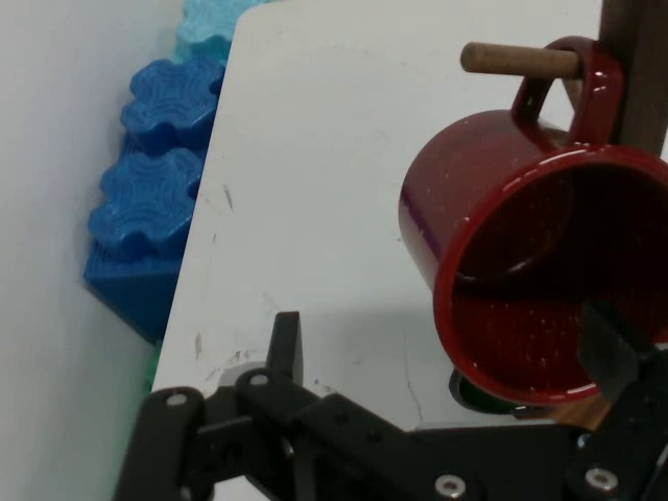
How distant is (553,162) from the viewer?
0.682 ft

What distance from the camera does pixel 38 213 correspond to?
0.620 m

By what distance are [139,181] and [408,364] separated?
36.6 cm

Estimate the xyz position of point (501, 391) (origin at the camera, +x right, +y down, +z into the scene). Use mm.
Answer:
(62, 53, 236)

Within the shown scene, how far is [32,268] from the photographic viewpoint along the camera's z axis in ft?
1.990

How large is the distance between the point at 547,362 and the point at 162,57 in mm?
754

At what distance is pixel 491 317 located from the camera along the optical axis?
28.4 centimetres

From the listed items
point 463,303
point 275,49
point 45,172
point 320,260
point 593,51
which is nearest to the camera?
point 593,51

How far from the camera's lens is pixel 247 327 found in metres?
0.513

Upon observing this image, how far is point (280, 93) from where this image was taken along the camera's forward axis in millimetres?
663

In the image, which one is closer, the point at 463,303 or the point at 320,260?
the point at 463,303

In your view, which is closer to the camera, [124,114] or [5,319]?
[5,319]

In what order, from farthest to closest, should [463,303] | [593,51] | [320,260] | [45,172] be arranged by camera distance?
[45,172] → [320,260] → [463,303] → [593,51]

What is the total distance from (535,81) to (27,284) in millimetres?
515

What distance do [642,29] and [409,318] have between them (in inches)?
12.08

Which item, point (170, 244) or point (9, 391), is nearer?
point (9, 391)

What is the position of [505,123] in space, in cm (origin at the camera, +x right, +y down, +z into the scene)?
(6.9, -5.1, 25.6)

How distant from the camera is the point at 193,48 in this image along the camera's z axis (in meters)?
0.821

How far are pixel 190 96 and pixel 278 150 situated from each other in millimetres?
177

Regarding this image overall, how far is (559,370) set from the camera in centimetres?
25.2

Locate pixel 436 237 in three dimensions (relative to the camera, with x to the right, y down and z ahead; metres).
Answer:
(0.037, -0.004, 0.227)

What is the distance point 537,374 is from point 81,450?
1.811 feet

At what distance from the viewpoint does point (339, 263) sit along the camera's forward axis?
0.529 metres
